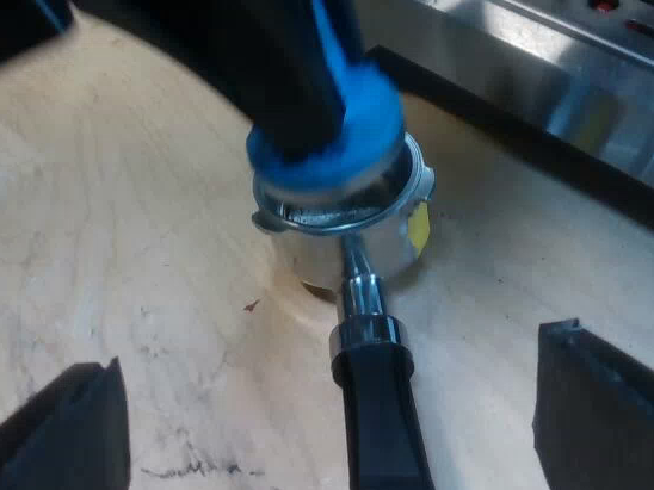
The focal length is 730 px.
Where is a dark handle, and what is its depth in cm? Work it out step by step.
Location: (389, 469)
Opposite edges: (346, 433), (418, 422)
Apparent size = sqrt((418 - 346)^2 + (433 - 422)^2) = 73 px
Actual size ≈ 2.1 cm
Distance from the camera = focal length * actual size / apparent size = 730 * 2.1 / 73 = 21.0 cm
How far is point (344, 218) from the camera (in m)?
0.232
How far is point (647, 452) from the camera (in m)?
0.081
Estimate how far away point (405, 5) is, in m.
0.293
